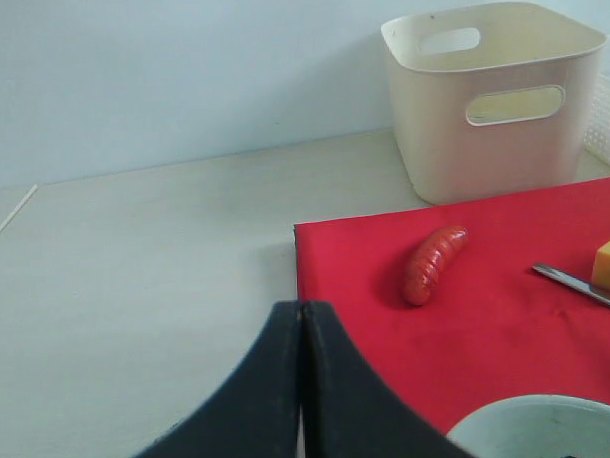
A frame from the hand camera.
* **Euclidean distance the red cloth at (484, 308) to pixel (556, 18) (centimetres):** 42.1
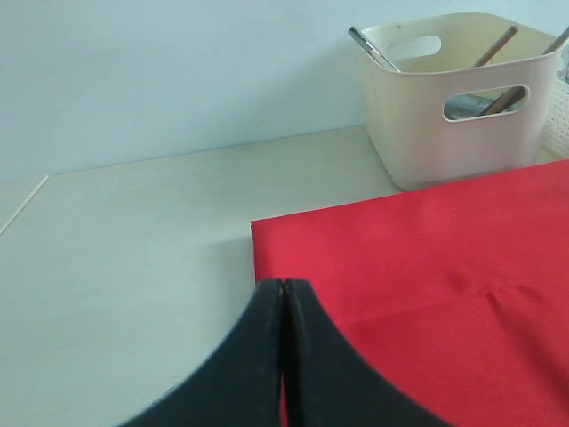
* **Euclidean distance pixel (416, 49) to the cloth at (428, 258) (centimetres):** 36.6
